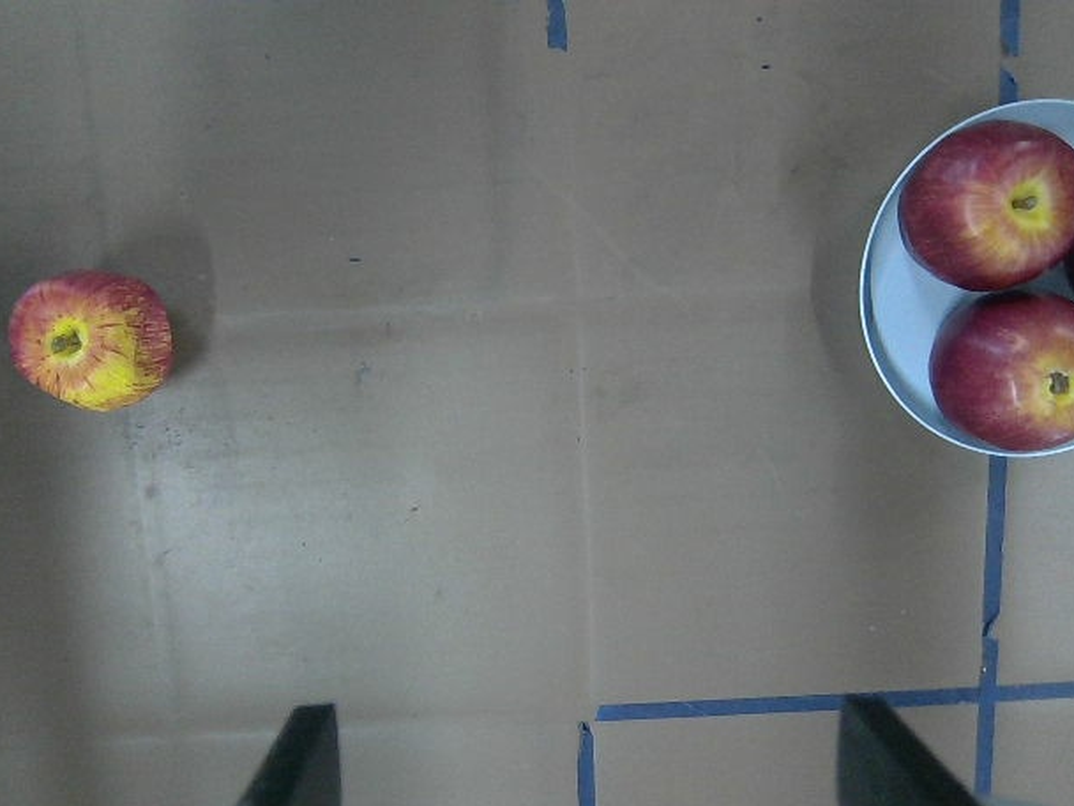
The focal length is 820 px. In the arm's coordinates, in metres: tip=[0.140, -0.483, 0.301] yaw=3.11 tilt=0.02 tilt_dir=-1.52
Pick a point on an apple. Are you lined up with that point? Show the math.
Apple: at (89, 331)
Going straight down, the gripper lands at: (550, 484)
Gap right in the image ≈ -0.218 m
Gap up in the image ≈ 0.088 m
Image right, in the arm's axes = (cos(yaw), sin(yaw)) = (cos(3.11), sin(3.11)) = (-1.000, 0.032)
Image up, in the arm's axes = (-sin(yaw), cos(yaw)) = (-0.032, -1.000)
Move = gap right × image right + gap up × image up = -0.218 × (-1.000, 0.032) + 0.088 × (-0.032, -1.000) = (0.215, -0.095) m
Target = tip + move = (0.140, -0.483) + (0.215, -0.095) = (0.355, -0.578) m
Length of the move = √(0.215² + (-0.095)²) = 0.235 m
Lined up (within 0.02 m)? 0.235 ≥ 0.02, so no
